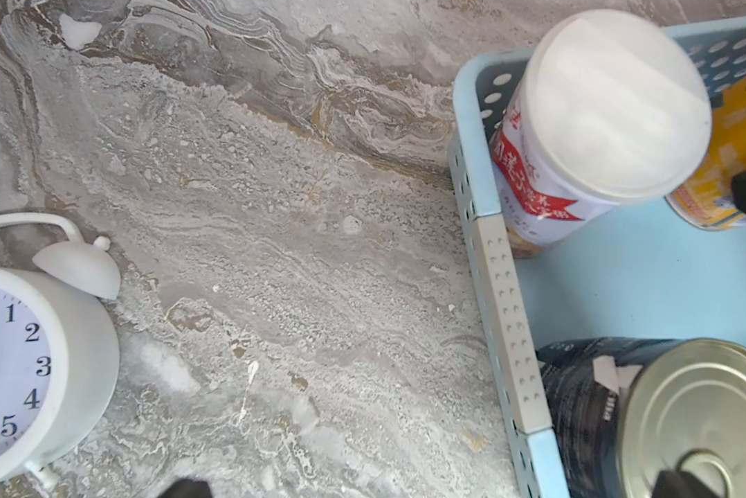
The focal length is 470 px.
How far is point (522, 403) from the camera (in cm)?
17.3
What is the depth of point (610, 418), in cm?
15.8
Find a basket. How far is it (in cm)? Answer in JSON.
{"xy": [645, 276], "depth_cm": 27.7}
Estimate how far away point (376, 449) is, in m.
0.24
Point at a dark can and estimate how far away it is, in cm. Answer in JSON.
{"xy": [654, 403], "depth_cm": 15.5}
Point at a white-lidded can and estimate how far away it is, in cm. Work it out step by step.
Position in the image: (598, 140)
Endpoints: (547, 32), (625, 203)
Size in the image = √((625 - 547)² + (203 - 32)²) = 188 px
Real size ≈ 6.0 cm
Depth = focal length × real size / size in the image = 470 × 6.0 / 188 = 15.0 cm
